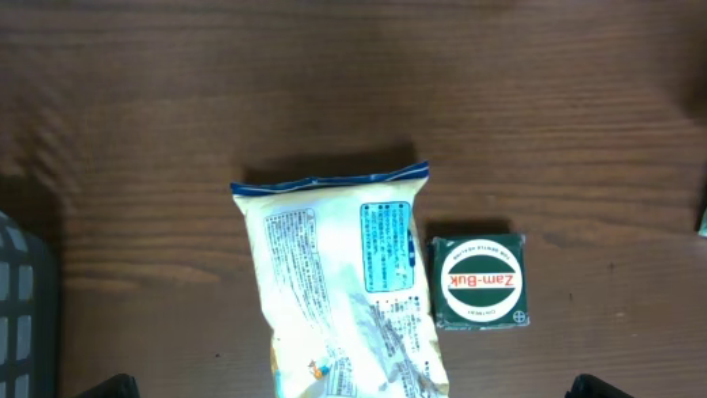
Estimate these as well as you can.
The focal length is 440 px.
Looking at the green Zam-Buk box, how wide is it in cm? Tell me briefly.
6.0 cm wide.

